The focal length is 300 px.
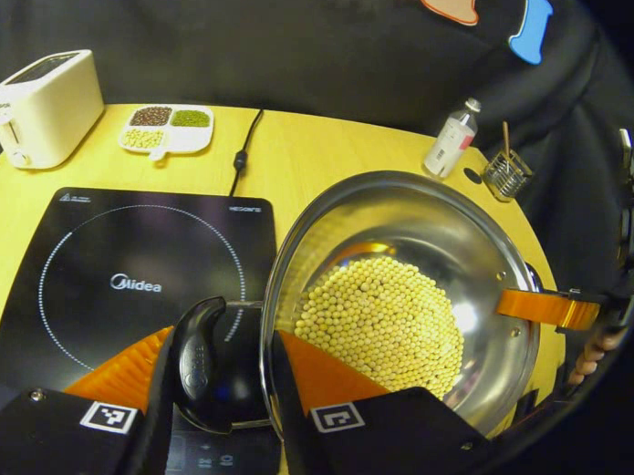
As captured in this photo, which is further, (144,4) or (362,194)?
(144,4)

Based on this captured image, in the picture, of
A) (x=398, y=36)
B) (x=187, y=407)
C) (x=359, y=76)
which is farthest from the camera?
(x=359, y=76)

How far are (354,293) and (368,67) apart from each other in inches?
20.36

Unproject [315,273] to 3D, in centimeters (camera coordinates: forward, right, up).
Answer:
(22.1, -0.1, -3.1)

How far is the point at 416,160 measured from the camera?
1.944ft

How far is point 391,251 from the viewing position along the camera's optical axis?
264mm

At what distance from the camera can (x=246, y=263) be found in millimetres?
282

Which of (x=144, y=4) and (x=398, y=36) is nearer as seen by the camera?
(x=144, y=4)

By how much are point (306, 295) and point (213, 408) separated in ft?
0.402

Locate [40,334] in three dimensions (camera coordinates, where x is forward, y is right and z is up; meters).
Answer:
(0.158, -0.230, -0.112)

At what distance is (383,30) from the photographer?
0.420m

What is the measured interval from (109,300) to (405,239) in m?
0.276

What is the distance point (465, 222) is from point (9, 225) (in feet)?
1.833

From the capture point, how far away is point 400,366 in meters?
0.207

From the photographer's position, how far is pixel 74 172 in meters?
0.323

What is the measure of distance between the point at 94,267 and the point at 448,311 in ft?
1.133

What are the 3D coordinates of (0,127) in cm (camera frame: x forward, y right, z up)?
(19.7, -43.9, 17.5)

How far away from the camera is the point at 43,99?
0.714 ft

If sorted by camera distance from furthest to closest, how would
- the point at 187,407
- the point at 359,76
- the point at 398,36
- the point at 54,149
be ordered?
the point at 359,76
the point at 398,36
the point at 54,149
the point at 187,407

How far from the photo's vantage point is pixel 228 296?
0.253 metres

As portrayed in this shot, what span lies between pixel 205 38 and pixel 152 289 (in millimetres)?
504

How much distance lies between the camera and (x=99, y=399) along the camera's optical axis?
0.062m

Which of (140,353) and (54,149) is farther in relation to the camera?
(54,149)
